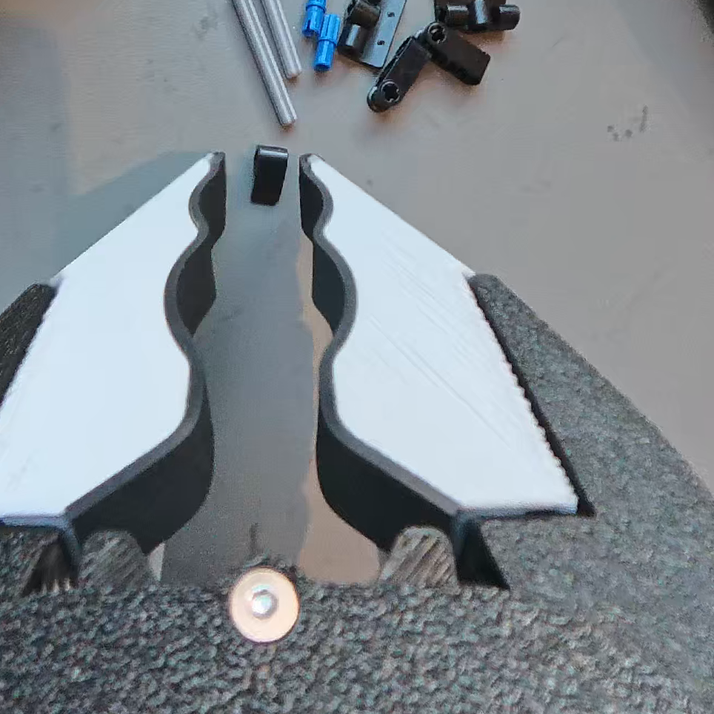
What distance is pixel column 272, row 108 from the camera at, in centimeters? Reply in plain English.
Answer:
Pixel column 272, row 108 lies at roughly 15.2 cm from the camera.
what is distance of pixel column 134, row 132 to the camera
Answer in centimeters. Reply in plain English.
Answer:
In camera coordinates, pixel column 134, row 132 has a depth of 14.0 cm.
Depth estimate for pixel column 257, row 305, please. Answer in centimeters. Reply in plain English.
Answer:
Pixel column 257, row 305 appears at a camera distance of 16.1 cm.
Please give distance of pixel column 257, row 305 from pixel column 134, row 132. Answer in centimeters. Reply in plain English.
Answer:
From pixel column 257, row 305 to pixel column 134, row 132 it is 5.6 cm.
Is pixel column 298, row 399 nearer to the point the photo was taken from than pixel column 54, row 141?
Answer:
No
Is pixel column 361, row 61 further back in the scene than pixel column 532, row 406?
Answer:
Yes
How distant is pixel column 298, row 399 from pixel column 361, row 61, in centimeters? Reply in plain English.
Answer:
A string stretched from pixel column 361, row 61 to pixel column 298, row 399 would measure 9.7 cm.
